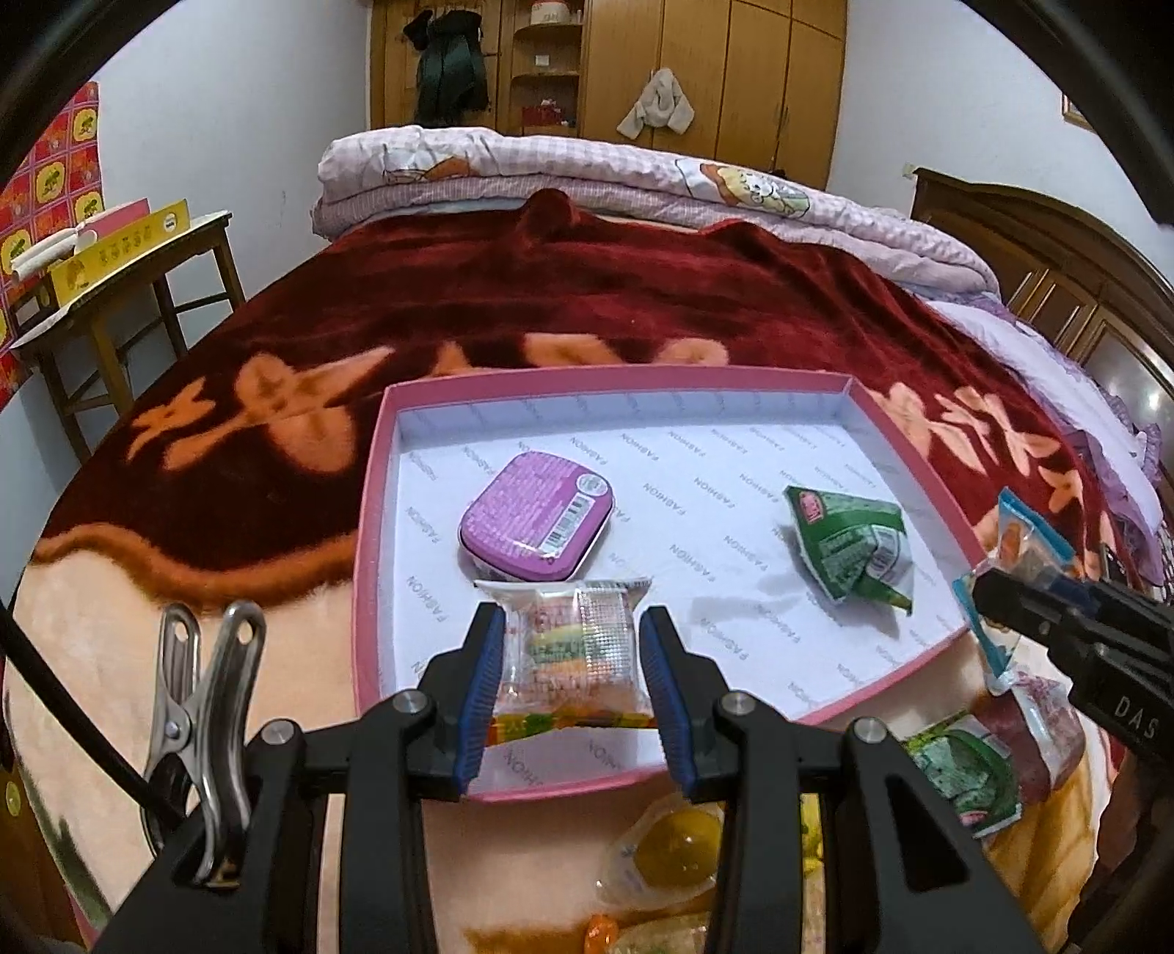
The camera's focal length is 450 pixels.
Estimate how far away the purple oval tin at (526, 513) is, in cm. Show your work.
True size ≈ 4.7 cm
Edge pixels: (487, 487), (587, 554)
Size in pixels = √((587 − 487)² + (554 − 487)²) = 120 px
Depth = focal length × true size ÷ size in pixels = 450 × 4.7 ÷ 120 = 17.6 cm
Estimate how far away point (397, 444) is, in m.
0.200
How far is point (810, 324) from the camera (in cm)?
41.8
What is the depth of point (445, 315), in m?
0.311
